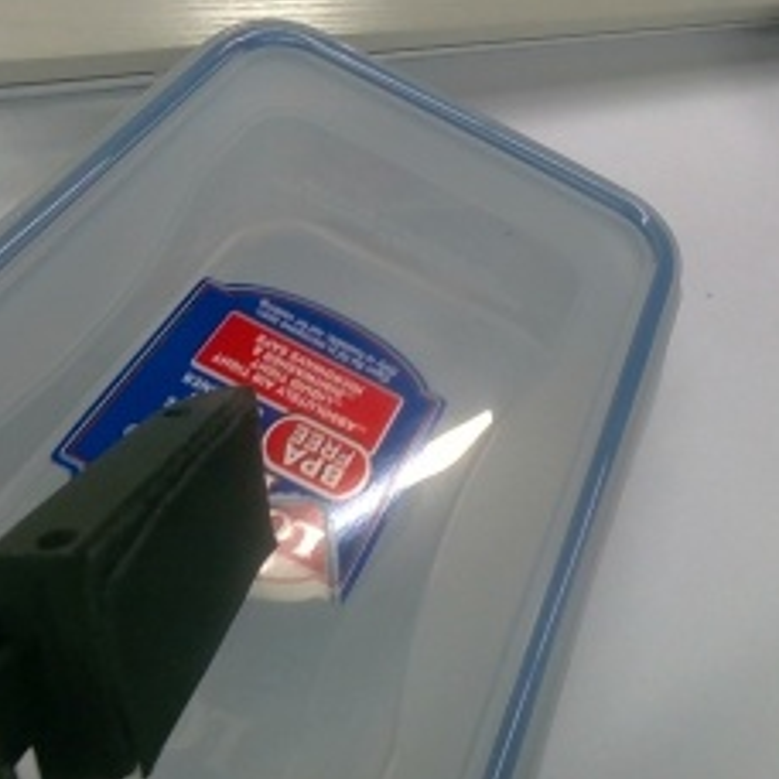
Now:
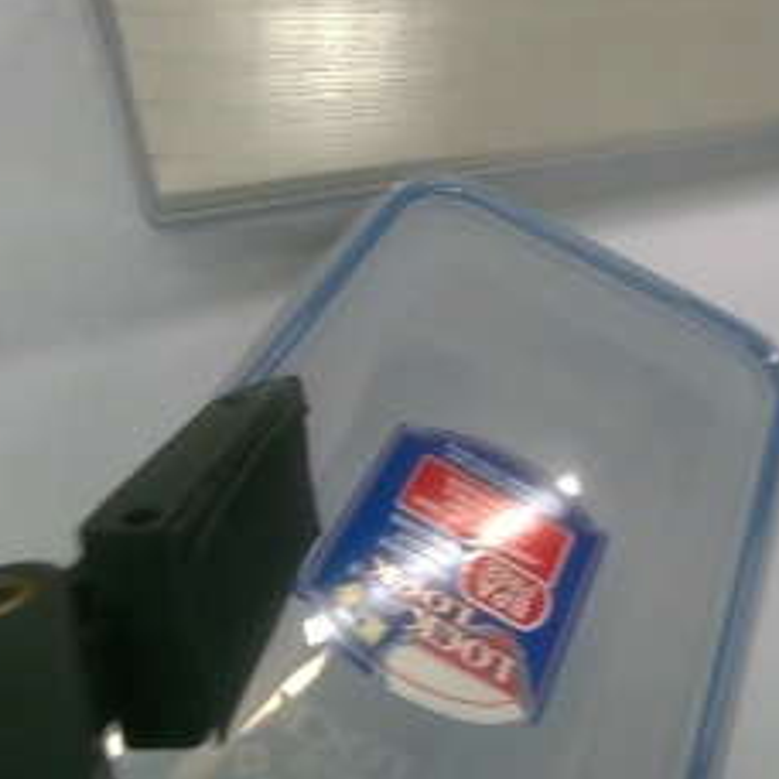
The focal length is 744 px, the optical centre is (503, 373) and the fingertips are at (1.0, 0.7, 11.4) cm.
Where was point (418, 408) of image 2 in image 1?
[229, 265]
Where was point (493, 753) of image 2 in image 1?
[291, 638]
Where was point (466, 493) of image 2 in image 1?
[278, 353]
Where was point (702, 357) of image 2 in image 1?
[571, 221]
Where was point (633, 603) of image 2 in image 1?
[471, 473]
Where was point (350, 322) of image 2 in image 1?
[155, 172]
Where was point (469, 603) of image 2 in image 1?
[272, 470]
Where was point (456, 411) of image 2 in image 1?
[274, 269]
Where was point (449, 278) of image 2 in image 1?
[281, 131]
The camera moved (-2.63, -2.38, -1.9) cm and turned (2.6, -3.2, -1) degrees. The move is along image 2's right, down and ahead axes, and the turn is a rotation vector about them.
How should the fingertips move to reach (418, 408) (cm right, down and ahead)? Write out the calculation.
Match in image 1: (229, 265)
Lens distortion: small
Corrected for the turn = (229, 265) rotated by (-2.6, 3.2, 1) degrees = (278, 297)
Disparity in x = 278 - 418 = -140 px
Pixels from centre = 278 - 503 = -225 px
Depth = (focal length × move right - pixels from centre × move ahead) / disparity = (744 × (-2.63) - (-225) × (-1.9)) / (-140) = (-1956.72 - 427.5) / (-140) = -2384.22 / (-140) = 17.0 cm
Right of the camera = (x - centre x) × depth / focal length = (418 - 503) × 17.0 / 744 = -1.9 cm
Down from the camera = (y - centre y) × depth / focal length = (408 - 373) × 17.0 / 744 = 0.8 cm
Offset = (right, down, depth) - fingertips = (-1.9, 0.8, 17.0) - (1.0, 0.7, 11.4) = (-2.9, 0.1, 5.6) cm
Would the fingertips close on that exact spot? no
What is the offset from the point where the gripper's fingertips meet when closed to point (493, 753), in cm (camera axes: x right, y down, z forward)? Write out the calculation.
Match in image 1: (291, 638)
Lens distortion: small
Corrected for the turn = (291, 638) rotated by (-2.6, 3.2, 1) degrees = (327, 669)
Disparity in x = 327 - 493 = -166 px
Pixels from centre = 327 - 503 = -176 px
Depth = (focal length × move right - pixels from centre × move ahead) / disparity = (744 × (-2.63) - (-176) × (-1.9)) / (-166) = (-1956.72 - 334.4) / (-166) = -2291.12 / (-166) = 13.8 cm
Right of the camera = (x - centre x) × depth / focal length = (493 - 503) × 13.8 / 744 = -0.2 cm
Down from the camera = (y - centre y) × depth / focal length = (753 - 373) × 13.8 / 744 = 7.0 cm
Offset = (right, down, depth) - fingertips = (-0.2, 7.0, 13.8) - (1.0, 0.7, 11.4) = (-1.2, 6.3, 2.4) cm
Would the fingertips close on that exact spot? no
